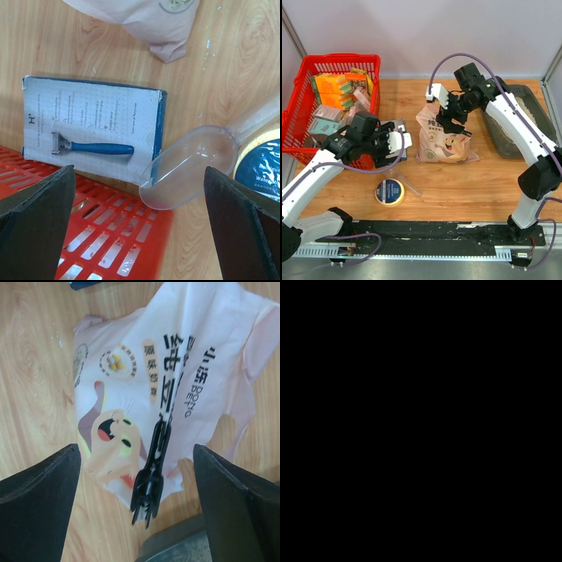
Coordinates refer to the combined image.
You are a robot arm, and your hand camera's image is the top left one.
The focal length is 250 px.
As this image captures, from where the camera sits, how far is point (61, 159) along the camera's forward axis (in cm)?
33.4

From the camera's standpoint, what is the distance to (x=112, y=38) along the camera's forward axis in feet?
1.04

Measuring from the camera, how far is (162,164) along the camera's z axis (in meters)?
0.28

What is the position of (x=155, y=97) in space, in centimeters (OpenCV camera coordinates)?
(1.7, -4.6, 27.6)

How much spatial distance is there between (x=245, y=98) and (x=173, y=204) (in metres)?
0.14

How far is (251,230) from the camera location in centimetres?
8.5

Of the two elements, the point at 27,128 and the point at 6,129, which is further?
the point at 6,129

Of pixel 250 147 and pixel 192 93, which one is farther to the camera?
pixel 192 93

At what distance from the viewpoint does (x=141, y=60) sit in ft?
1.02

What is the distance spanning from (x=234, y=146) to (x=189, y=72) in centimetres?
10.0

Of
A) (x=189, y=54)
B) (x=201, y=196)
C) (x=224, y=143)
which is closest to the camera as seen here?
(x=224, y=143)

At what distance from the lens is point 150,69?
1.009 feet

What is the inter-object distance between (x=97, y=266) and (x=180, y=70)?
0.22m

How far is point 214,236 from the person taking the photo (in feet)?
0.41

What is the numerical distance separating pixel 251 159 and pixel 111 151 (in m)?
0.15

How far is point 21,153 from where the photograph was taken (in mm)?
387

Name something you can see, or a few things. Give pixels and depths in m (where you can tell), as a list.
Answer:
- clear scoop [193,166]
- razor box [94,137]: 0.309 m

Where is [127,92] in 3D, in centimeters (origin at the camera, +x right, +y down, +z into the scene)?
(-1.4, -5.4, 28.7)
